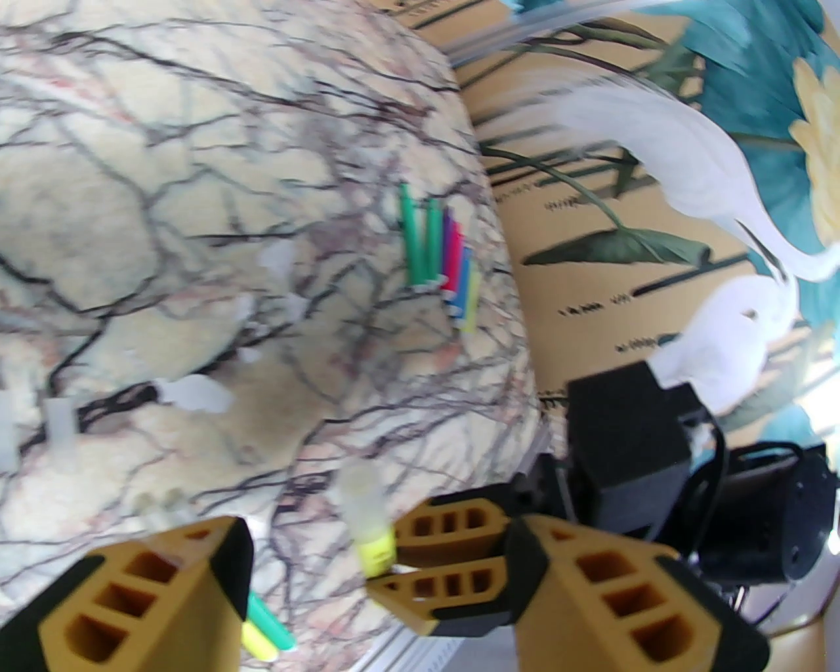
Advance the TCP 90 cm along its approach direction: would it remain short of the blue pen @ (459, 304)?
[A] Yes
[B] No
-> B
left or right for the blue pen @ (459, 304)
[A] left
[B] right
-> B
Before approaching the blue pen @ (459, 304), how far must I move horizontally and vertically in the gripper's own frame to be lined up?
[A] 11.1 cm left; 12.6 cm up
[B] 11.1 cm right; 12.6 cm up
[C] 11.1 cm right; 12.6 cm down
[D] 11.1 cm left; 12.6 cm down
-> C
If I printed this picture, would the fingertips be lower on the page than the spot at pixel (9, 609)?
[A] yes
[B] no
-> B
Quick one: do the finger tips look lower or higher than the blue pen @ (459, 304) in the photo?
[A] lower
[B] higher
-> A
